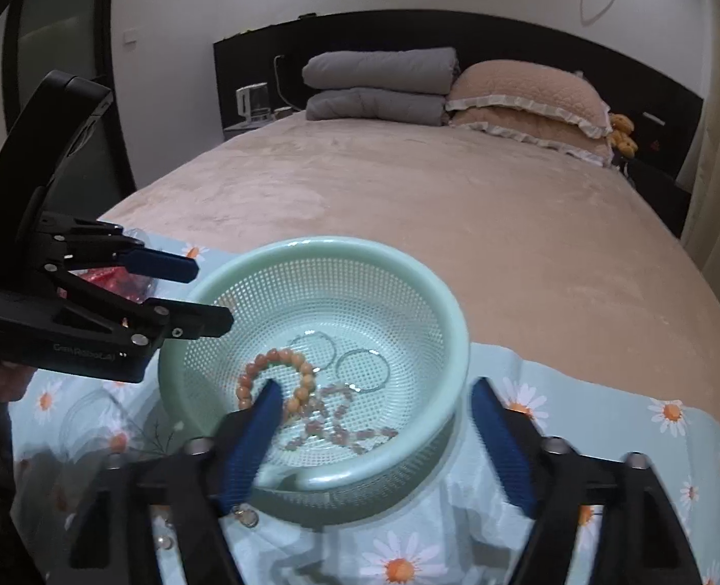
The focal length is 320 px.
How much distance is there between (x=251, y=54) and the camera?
1.538 m

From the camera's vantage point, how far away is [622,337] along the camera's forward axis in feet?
0.860

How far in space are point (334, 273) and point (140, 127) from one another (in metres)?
1.963

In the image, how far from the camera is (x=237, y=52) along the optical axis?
5.101 ft

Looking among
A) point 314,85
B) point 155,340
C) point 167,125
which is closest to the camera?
point 155,340

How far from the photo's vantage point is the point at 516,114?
969 millimetres

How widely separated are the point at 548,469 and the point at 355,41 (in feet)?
6.138

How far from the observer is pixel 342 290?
0.964ft

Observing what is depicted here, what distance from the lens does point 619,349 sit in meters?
0.252

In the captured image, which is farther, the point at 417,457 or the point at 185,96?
the point at 185,96

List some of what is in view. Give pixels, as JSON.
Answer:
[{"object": "pink bead bracelet", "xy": [338, 422]}]

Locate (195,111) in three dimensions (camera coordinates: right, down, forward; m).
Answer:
(-1.145, -1.262, 1.706)

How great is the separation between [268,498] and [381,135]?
3.190 ft

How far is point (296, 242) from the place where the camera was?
10.78 inches

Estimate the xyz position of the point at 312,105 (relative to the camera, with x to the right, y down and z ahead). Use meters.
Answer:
(-0.211, -0.817, 1.195)

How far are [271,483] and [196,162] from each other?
97.6 centimetres

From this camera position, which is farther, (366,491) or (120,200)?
(120,200)

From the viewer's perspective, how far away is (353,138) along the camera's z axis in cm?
85.7
